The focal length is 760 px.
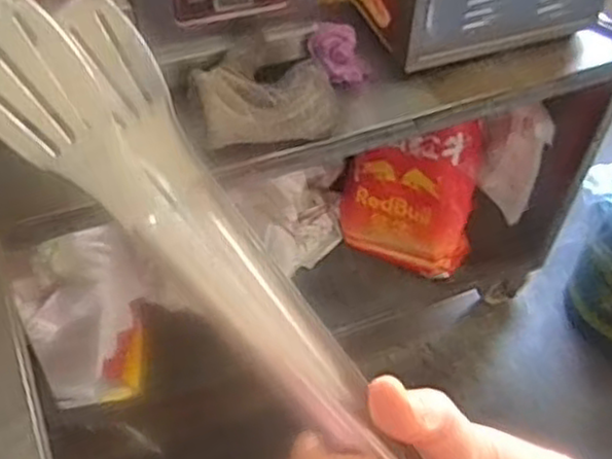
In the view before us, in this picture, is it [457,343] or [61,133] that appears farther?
[457,343]

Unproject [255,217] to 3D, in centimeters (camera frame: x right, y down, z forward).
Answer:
(-9.5, -2.2, 144.8)

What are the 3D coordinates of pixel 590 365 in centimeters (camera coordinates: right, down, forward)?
(67.1, 32.1, 174.7)

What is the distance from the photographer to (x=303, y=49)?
1.09m

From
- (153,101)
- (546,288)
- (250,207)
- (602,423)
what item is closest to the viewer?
(153,101)

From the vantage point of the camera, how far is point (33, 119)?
0.27 meters

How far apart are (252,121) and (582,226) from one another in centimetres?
83.4

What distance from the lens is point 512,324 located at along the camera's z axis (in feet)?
5.51

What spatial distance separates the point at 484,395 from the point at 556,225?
1.298ft

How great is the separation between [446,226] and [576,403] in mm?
492

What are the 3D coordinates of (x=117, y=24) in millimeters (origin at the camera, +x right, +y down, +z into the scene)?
(-78, -85, 323)

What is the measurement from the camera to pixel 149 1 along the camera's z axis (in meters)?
0.96

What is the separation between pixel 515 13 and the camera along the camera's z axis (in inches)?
43.56

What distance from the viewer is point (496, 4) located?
3.539 ft

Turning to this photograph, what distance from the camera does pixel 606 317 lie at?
1604 mm

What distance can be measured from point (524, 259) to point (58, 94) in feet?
4.93

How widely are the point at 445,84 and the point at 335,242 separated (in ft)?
1.71

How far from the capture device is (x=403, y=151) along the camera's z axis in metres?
1.43

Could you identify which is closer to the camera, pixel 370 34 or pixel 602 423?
pixel 370 34

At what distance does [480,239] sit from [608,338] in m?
0.36

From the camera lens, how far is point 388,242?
4.945 ft

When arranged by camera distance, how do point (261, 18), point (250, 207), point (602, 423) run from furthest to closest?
point (602, 423) > point (250, 207) > point (261, 18)
